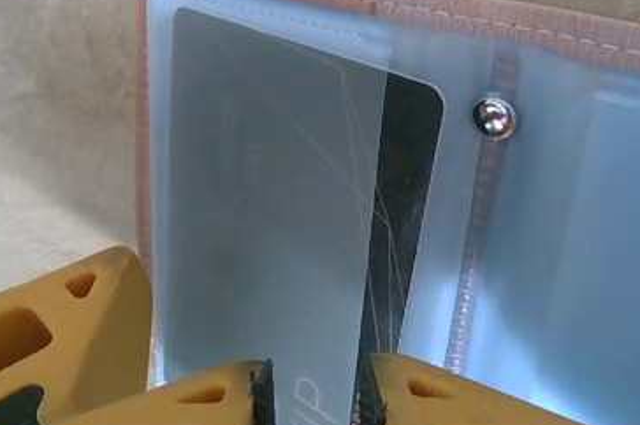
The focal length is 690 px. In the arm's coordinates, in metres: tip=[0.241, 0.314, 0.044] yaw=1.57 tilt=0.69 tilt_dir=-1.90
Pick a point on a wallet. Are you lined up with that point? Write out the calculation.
Wallet: pixel (609, 220)
Spot straight below the gripper: (411, 318)
Error right in the image ≈ 0.027 m
Error up in the image ≈ 0.022 m
Image right, in the arm's axes = (cos(yaw), sin(yaw)) = (cos(1.57), sin(1.57)) = (0.001, 1.000)
Image up, in the arm's axes = (-sin(yaw), cos(yaw)) = (-1.000, 0.001)
Move = error right × image right + error up × image up = 0.027 × (0.001, 1.000) + 0.022 × (-1.000, 0.001) = (-0.022, 0.027) m
Target = tip + move = (0.241, 0.314) + (-0.022, 0.027) = (0.219, 0.341) m
Length of the move = √((-0.022)² + 0.027²) = 0.035 m
Lined up (within 0.02 m)? 0.035 ≥ 0.02, so no
